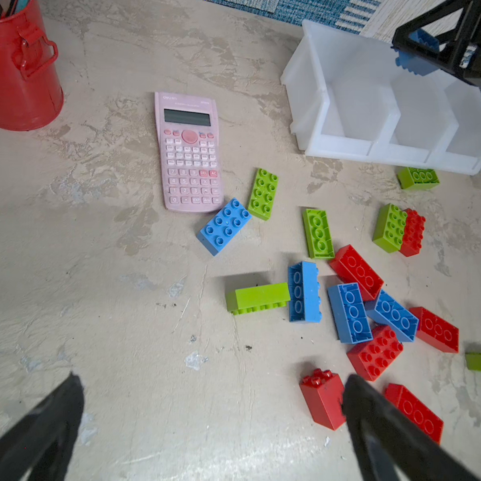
### Tracing a straight line with your finger from the pink calculator toward the blue lego at (384, 309), do you move left or right?
(1) left (2) right
2

### To get the red lego at (397, 393) sliding toward the blue brick at (232, 217), which side of it do I hit, left or right, camera view?
(1) right (2) left
1

### If the blue lego at (384, 309) were pushed sideways until it fit snugly against the pink calculator, which way would it travel in the photo, left or right?
(1) right (2) left
2

### If someone looked at this image through the back of the sheet, on which side of the red lego at (397, 393) would they see the blue brick at (232, 217), left or right?
(1) left (2) right
2

### If the picture loses rows of pixels from its top, does the pink calculator outlast the blue lego at (384, 309)?
(1) yes (2) no
2

### A horizontal line sweeps up the photo from the bottom edge. Which of the red lego at (397, 393) or the pink calculator does it touch first?
(1) the pink calculator (2) the red lego
2

